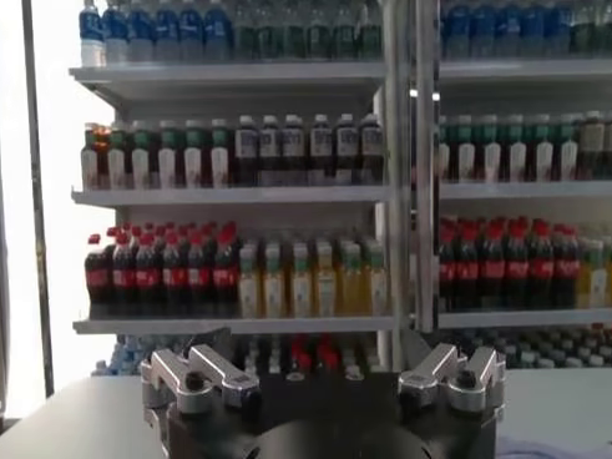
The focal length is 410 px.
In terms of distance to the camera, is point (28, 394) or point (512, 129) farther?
point (28, 394)

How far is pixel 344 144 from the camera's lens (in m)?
1.180

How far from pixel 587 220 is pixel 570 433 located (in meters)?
1.351

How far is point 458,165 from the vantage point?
3.937ft

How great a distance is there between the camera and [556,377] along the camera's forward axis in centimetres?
60.0

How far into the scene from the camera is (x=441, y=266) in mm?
1161

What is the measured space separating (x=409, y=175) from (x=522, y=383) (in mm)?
624

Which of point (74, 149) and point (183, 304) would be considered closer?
point (183, 304)

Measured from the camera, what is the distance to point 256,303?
115.1 centimetres

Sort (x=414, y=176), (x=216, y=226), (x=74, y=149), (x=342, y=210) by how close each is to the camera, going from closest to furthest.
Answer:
1. (x=414, y=176)
2. (x=216, y=226)
3. (x=342, y=210)
4. (x=74, y=149)

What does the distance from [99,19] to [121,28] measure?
63mm

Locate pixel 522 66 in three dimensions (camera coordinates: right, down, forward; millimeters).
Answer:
(629, -472, 1216)

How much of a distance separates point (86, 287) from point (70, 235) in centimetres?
68.2

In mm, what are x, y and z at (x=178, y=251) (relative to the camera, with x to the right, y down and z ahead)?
(-358, 61, 1143)

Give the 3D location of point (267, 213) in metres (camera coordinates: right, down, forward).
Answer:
(-0.142, -0.056, 1.491)

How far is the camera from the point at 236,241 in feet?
4.143

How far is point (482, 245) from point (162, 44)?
42.81 inches

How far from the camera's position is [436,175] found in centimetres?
105.5

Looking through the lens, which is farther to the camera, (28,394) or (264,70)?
(28,394)

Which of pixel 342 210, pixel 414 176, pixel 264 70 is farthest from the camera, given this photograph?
pixel 342 210

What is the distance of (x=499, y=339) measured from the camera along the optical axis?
132.9 cm

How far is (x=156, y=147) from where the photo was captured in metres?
1.167

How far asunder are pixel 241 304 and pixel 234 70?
2.177 ft
